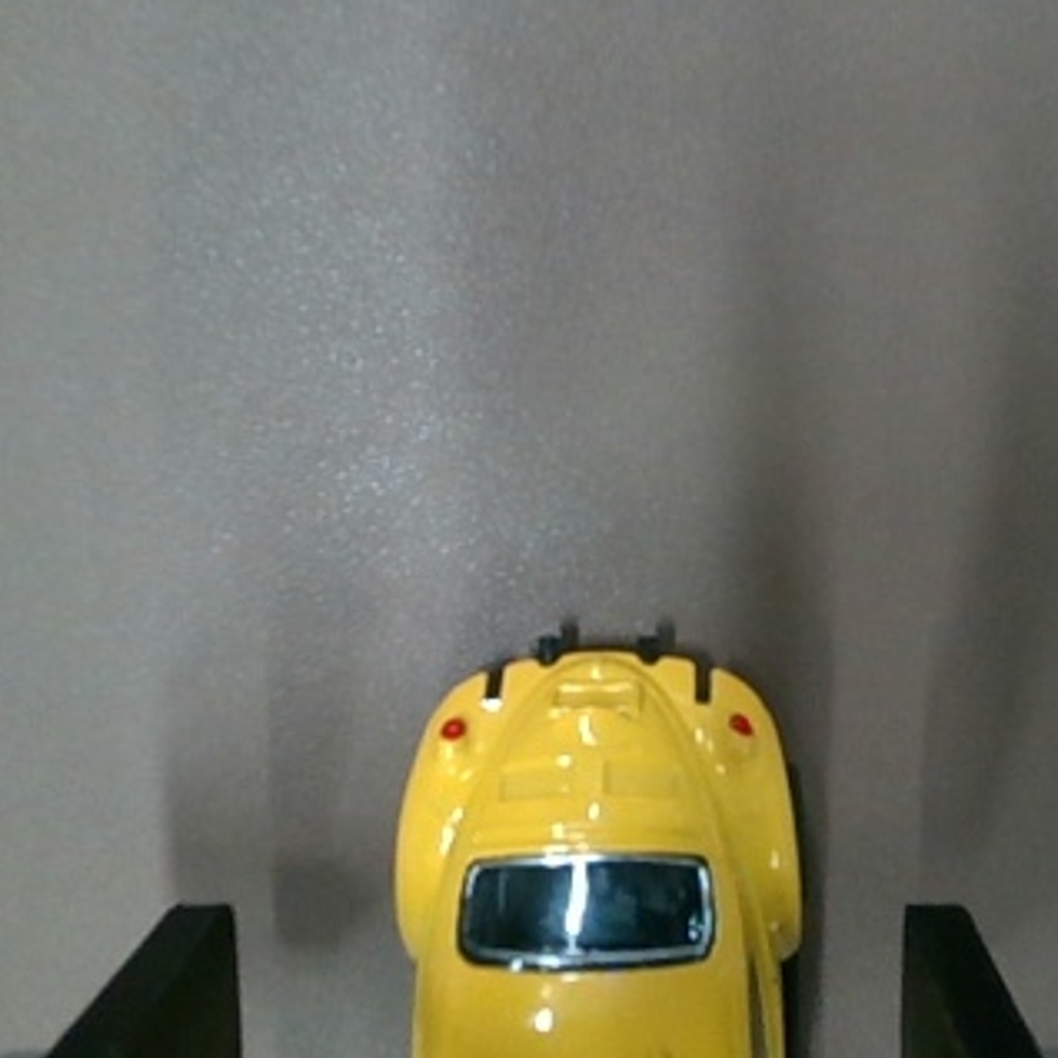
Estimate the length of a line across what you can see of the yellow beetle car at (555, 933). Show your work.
Physical size ≈ 4.4 cm
Opposite edges: (400, 933), (803, 933)
Apparent size = 803 - 400 = 403 px
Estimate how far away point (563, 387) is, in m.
0.156
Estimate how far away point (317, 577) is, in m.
0.159
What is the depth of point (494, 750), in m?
0.140
